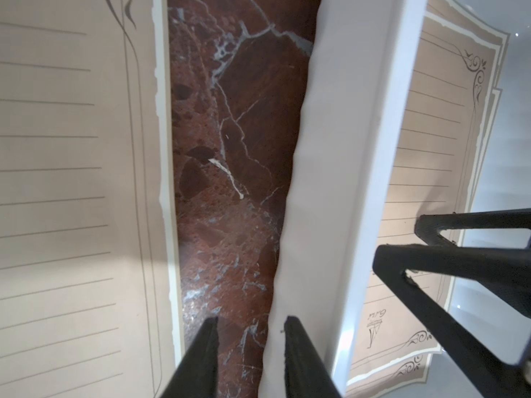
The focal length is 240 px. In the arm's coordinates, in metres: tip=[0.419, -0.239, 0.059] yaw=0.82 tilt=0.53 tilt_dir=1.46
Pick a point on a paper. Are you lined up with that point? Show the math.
Paper: at (42, 308)
Going straight down, the gripper lands at: (217, 277)
Gap right in the image ≈ -0.077 m
Gap up in the image ≈ 0.003 m
Image right, in the arm's axes = (cos(yaw), sin(yaw)) = (cos(0.82), sin(0.82)) = (0.682, 0.731)
Image up, in the arm's axes = (-sin(yaw), cos(yaw)) = (-0.731, 0.682)
Move = gap right * image right + gap up * image up = -0.077 * (0.682, 0.731) + 0.003 * (-0.731, 0.682) = (-0.055, -0.054) m
Goal = tip + move = (0.419, -0.239) + (-0.055, -0.054) = (0.364, -0.293) m
Distance to move = sqrt((-0.055)^2 + (-0.054)^2) = 0.077 m
Lined up (within 0.02 m)? 0.077 >= 0.02, so no
